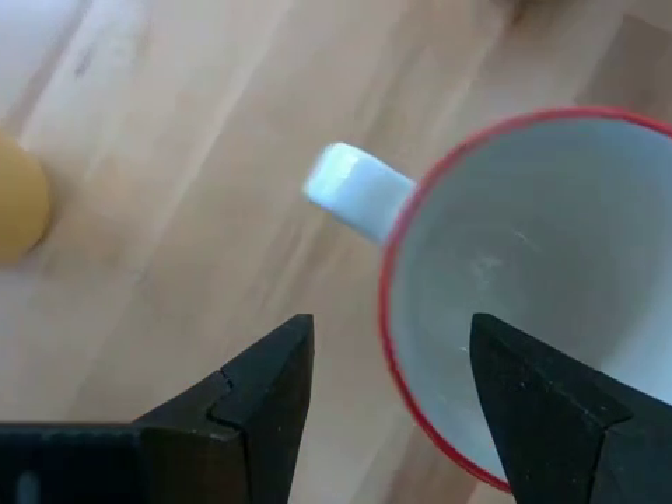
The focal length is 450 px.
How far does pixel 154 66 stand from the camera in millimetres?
217

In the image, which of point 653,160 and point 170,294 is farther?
point 170,294

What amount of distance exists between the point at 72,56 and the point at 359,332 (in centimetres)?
18.9

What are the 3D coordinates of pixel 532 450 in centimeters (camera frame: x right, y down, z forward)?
(3.4, 3.4, 7.6)

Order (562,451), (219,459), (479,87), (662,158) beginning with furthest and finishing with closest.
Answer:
(479,87), (662,158), (562,451), (219,459)

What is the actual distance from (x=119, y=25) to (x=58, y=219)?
0.096 metres

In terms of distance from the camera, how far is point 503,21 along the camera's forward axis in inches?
7.81

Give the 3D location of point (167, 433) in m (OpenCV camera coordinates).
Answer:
(-0.014, 0.015, 0.037)

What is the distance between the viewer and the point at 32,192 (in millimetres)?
204

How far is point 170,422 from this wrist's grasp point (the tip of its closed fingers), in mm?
62

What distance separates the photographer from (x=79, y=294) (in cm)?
21.7

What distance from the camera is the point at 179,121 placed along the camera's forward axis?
0.215 m

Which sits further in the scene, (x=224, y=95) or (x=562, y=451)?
(x=224, y=95)

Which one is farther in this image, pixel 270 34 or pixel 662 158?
pixel 270 34

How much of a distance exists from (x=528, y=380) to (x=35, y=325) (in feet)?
0.744

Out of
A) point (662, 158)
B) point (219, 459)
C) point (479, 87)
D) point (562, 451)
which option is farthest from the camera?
point (479, 87)

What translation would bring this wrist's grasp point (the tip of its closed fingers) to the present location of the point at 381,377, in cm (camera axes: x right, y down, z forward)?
(0.5, 3.5, 9.1)

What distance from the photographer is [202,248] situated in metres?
0.211

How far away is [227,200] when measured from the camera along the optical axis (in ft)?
0.691

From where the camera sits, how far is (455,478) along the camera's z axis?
0.637 ft

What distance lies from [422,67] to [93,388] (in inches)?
8.32

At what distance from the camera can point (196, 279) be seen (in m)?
0.211

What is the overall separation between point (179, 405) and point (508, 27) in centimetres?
20.6

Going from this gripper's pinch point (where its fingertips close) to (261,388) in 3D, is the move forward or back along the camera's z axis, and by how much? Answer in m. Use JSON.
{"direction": "back", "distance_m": 0.040}

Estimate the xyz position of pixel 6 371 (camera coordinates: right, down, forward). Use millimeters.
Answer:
(-157, 57, 221)

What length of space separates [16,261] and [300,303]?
13.9 cm

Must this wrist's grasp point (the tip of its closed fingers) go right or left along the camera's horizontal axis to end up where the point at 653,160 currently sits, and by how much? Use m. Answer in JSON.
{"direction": "right", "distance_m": 0.056}
